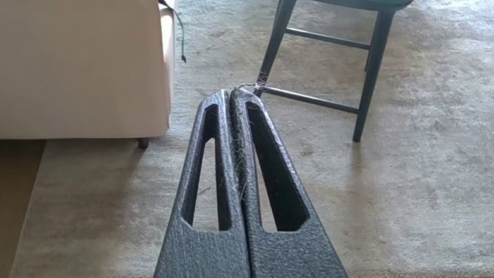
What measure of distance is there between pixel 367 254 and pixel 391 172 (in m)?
0.31

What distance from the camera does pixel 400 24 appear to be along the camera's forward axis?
71.84 inches

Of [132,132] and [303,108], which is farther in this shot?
[303,108]

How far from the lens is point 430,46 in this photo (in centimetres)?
176.2

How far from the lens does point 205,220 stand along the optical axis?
1.19 meters

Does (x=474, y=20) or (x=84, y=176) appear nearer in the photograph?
(x=84, y=176)

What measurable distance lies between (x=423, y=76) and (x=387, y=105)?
0.749 ft

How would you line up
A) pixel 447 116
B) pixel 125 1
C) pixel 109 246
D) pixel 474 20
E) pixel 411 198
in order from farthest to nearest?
pixel 474 20 > pixel 447 116 > pixel 411 198 > pixel 109 246 > pixel 125 1

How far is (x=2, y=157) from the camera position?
4.145 feet

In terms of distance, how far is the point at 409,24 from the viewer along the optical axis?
6.014 feet

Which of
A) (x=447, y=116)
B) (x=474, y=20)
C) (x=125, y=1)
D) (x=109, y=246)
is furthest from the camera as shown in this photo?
(x=474, y=20)

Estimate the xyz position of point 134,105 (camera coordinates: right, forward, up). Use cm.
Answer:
(-30.9, 107.7, 8.9)

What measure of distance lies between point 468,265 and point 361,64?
0.79 metres

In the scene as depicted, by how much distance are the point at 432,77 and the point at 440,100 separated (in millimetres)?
117

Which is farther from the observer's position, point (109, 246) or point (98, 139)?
point (98, 139)

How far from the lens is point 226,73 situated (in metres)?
1.57

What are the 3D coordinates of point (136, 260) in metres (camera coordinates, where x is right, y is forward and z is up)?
(-0.312, 1.119, -0.339)

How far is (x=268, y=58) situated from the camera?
1.28 m

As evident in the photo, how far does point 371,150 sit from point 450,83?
48.7 centimetres

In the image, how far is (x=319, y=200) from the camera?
4.212ft

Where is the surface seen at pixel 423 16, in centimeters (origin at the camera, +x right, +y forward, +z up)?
(77.1, 187.7, 54.2)

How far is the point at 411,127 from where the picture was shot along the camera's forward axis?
1489mm

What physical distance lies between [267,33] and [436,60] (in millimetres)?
676
